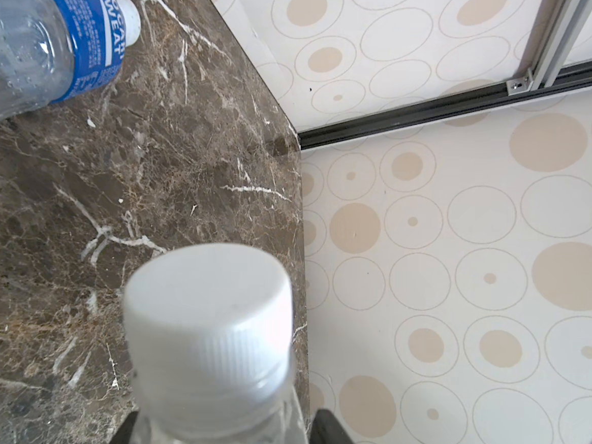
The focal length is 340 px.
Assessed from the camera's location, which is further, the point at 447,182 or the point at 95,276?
the point at 447,182

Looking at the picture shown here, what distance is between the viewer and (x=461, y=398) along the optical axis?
2.155 feet

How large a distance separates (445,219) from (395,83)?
0.857 feet

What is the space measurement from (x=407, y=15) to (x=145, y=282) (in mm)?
599

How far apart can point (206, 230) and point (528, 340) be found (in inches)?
22.95

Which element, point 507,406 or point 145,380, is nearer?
point 145,380

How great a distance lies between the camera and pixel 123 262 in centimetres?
24.2

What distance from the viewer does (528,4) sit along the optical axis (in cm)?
57.0

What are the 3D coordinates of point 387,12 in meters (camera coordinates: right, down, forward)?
(0.127, -0.288, 0.552)

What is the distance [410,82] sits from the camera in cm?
70.7

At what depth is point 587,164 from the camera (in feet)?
2.257

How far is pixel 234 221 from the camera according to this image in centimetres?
42.9

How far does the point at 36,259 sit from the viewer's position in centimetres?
17.6

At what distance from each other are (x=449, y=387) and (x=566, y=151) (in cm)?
43.5

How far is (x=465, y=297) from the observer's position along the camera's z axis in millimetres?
690

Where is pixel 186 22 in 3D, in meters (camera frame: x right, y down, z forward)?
(-0.124, -0.209, 0.371)

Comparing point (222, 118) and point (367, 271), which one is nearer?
point (222, 118)
